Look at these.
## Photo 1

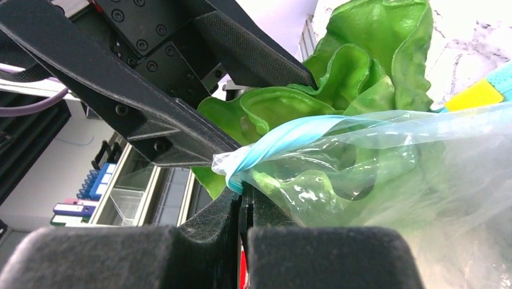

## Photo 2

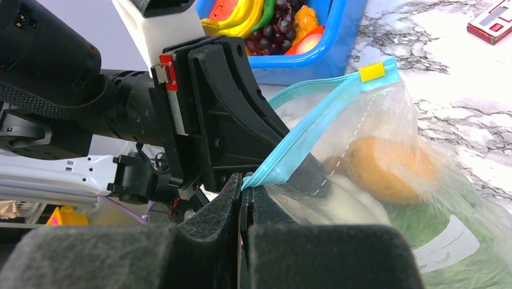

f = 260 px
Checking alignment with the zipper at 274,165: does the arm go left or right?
Right
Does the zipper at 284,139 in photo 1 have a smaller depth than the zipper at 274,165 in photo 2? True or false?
True
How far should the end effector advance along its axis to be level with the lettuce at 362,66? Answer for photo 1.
27 millimeters
